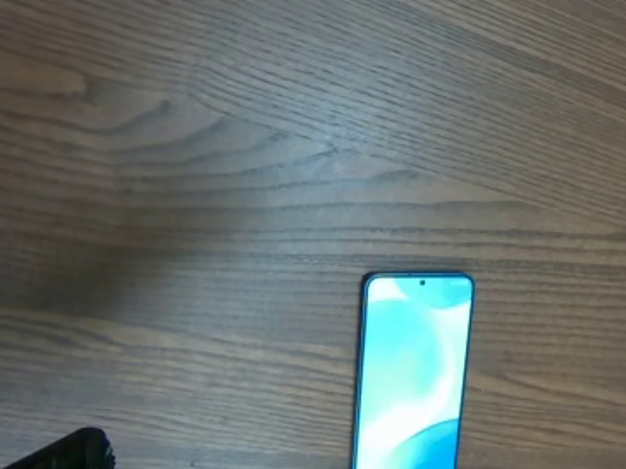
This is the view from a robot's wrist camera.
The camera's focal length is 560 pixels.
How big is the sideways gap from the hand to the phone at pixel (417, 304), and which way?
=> 17 mm right
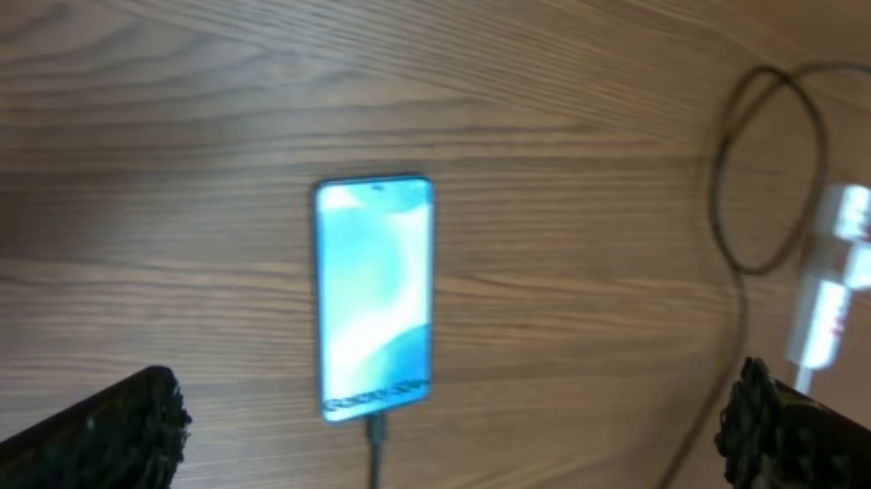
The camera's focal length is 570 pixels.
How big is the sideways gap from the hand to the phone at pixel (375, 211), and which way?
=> 54 mm left
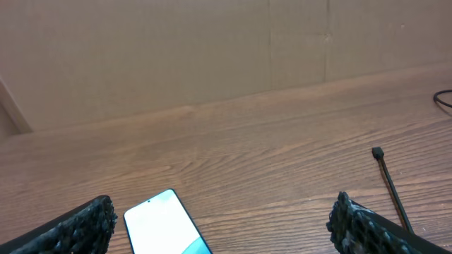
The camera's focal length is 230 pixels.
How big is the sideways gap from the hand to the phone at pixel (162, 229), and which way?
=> 78 mm left
